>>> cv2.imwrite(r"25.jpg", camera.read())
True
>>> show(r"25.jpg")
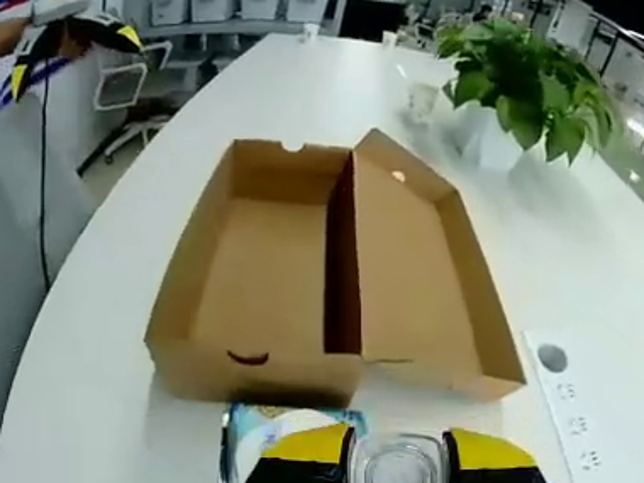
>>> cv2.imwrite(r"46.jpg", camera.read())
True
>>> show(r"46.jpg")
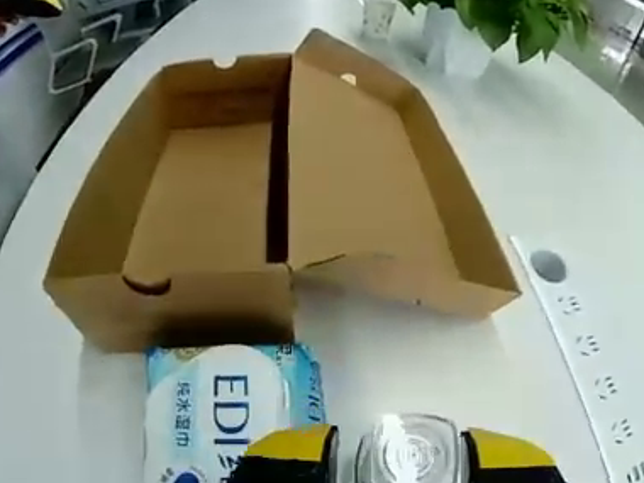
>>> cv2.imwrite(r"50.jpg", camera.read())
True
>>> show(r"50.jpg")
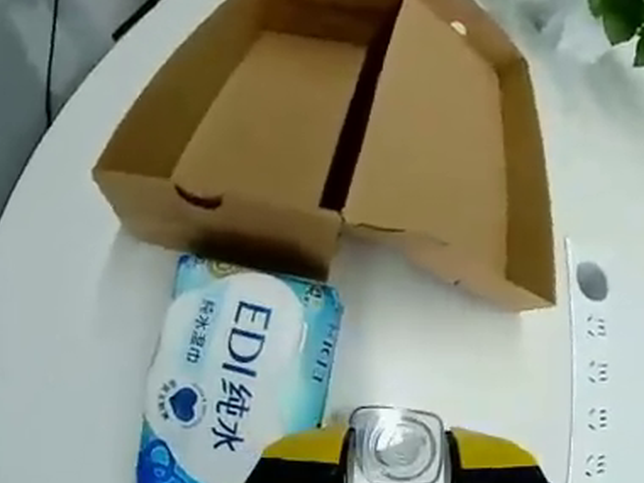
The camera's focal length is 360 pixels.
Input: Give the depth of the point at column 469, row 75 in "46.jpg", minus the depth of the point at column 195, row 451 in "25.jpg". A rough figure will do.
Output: 32 cm
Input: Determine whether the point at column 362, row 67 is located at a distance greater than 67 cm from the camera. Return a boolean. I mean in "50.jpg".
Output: false
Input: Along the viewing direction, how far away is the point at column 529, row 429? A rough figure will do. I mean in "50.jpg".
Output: about 21 cm
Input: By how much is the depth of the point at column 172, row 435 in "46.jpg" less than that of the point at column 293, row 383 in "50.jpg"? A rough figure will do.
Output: 3 cm
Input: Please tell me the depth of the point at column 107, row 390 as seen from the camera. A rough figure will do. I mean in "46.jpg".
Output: about 21 cm
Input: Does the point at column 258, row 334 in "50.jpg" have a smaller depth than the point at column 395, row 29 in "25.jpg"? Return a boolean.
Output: true
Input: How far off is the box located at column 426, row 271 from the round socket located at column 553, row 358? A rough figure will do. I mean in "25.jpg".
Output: about 18 cm
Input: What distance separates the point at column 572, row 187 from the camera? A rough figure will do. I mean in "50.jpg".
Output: about 31 cm
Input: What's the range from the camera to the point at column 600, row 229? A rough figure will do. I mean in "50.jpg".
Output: about 29 cm
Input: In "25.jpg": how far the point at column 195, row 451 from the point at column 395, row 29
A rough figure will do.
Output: about 288 cm
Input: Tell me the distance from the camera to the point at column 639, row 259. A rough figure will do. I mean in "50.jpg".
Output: about 27 cm
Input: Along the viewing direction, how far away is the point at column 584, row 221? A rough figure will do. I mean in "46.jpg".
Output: about 34 cm
